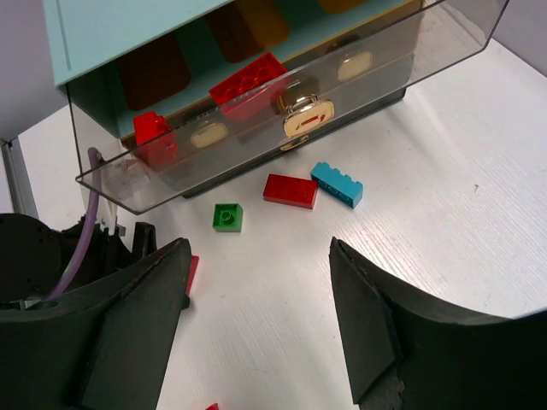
- Suppose I rotate this shot 90° clockwise to make it portrait. Will the cyan lego at (336, 184) sit lower or higher in the frame than the green lego at (226, 215)?
[A] higher
[B] lower
- B
- A speaker who always confuses left and right asks for 'the left one' of the cyan lego at (336, 184) and the green lego at (226, 215) in this picture. Which do they actually want, the cyan lego at (336, 184) or the green lego at (226, 215)?
[A] the green lego
[B] the cyan lego
- B
